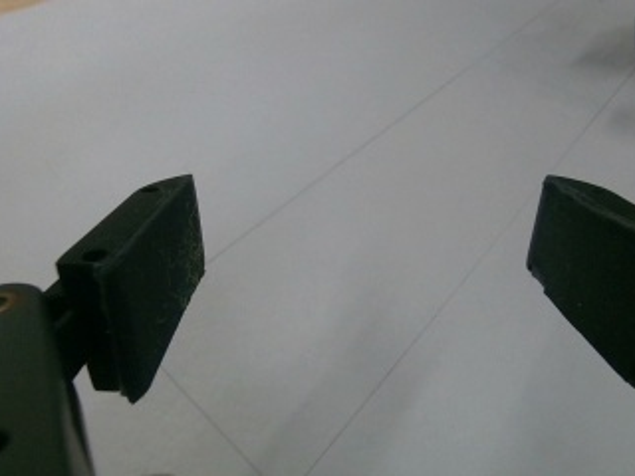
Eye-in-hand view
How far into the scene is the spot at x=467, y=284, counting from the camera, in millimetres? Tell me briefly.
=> Roughly 190mm from the viewpoint.
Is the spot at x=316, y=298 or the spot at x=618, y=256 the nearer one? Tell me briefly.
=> Looks like the spot at x=618, y=256.
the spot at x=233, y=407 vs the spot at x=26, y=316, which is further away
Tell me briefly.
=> Probably the spot at x=233, y=407.
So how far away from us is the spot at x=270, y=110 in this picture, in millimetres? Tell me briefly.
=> Roughly 268mm from the viewpoint.
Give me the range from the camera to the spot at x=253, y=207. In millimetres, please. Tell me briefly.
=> Depth: 215mm.
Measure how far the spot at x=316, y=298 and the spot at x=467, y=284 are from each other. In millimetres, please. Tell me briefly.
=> 68mm or so.
